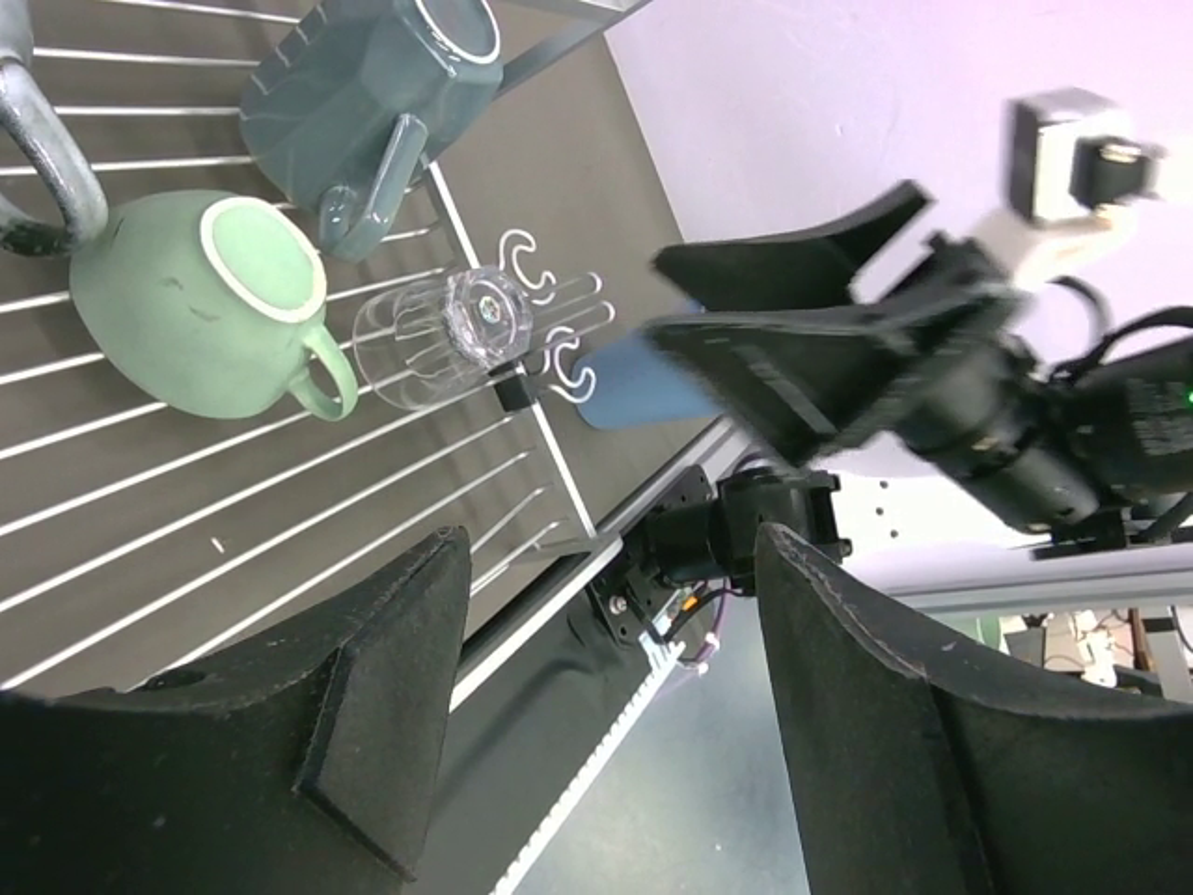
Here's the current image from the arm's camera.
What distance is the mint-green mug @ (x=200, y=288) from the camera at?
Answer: 25.3cm.
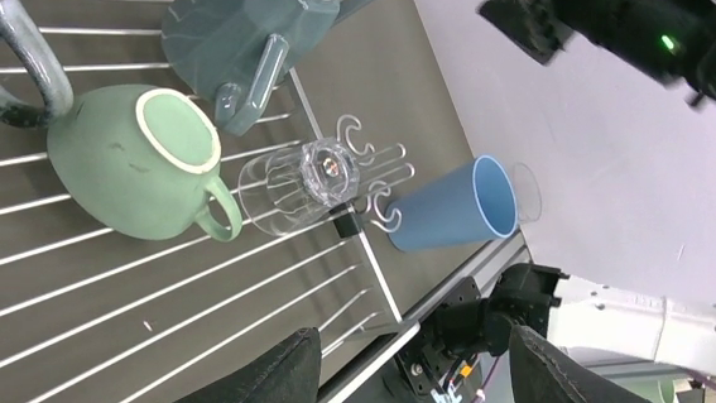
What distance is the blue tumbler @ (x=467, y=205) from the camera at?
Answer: 48.1cm.
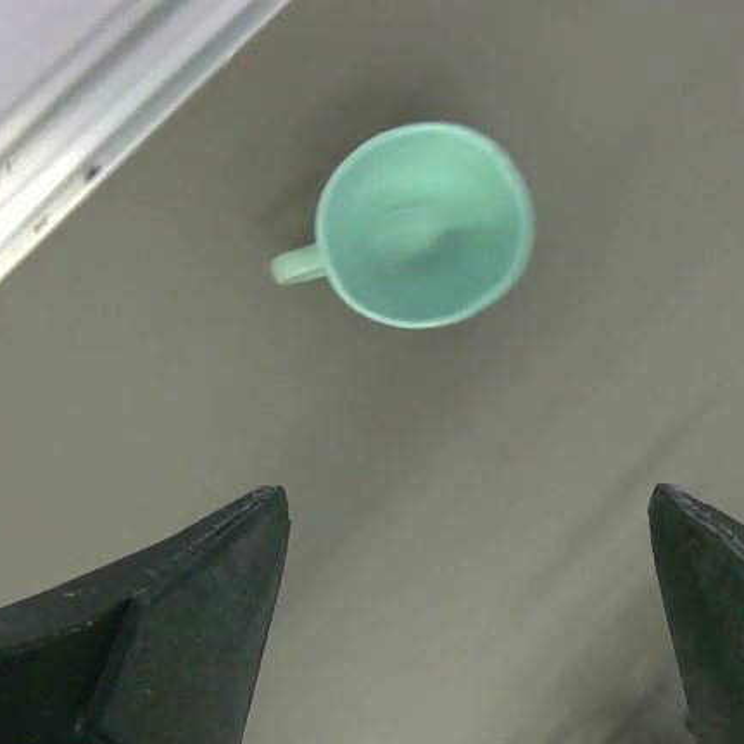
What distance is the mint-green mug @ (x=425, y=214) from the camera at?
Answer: 34.2cm.
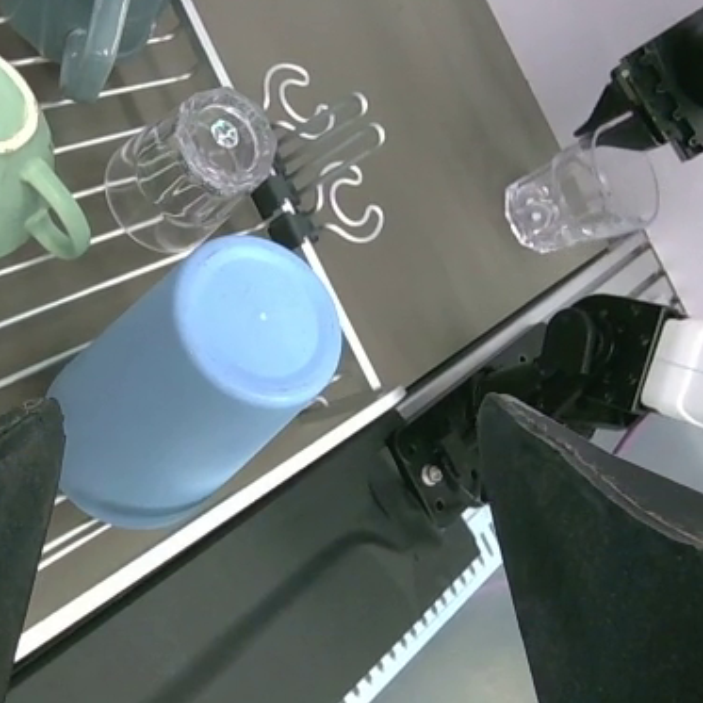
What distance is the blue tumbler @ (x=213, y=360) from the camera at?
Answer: 22.0cm.
